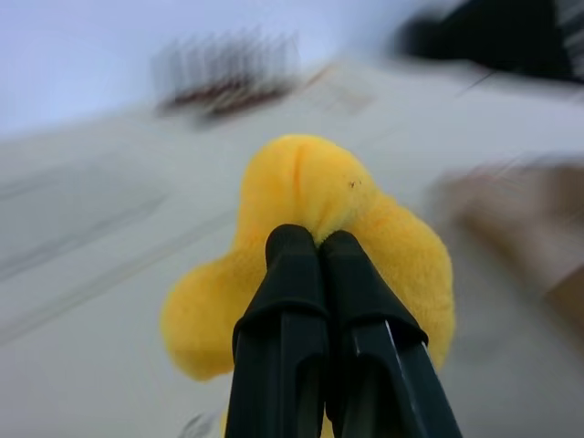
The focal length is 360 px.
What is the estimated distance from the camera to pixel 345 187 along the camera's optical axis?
0.349ft

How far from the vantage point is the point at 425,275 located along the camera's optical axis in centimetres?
10.4

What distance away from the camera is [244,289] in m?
0.104

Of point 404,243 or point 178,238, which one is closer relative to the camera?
point 404,243

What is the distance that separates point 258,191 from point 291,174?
0.48 inches

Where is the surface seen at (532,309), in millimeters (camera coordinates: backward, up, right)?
(-240, -61, 164)

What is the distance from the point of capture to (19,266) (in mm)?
295

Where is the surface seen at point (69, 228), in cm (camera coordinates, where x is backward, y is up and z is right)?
(-33.8, -0.8, -20.8)

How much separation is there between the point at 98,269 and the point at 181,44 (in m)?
0.492

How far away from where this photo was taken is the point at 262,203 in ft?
0.370

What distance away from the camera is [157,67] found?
24.68 inches

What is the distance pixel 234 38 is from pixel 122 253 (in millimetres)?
536

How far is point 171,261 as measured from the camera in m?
0.296

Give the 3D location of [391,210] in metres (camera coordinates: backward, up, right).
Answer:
(-0.114, 0.003, 0.032)

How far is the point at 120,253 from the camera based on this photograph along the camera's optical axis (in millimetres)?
307

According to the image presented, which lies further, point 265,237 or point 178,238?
point 178,238

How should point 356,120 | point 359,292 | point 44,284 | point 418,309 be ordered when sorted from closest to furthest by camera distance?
point 359,292 < point 418,309 < point 44,284 < point 356,120

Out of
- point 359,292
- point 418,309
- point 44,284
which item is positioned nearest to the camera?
point 359,292

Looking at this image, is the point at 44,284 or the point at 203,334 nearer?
the point at 203,334

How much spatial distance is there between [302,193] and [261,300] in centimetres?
4.7

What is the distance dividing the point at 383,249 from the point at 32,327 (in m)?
0.256

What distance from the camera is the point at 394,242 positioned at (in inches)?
4.17

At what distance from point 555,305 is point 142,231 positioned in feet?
1.088
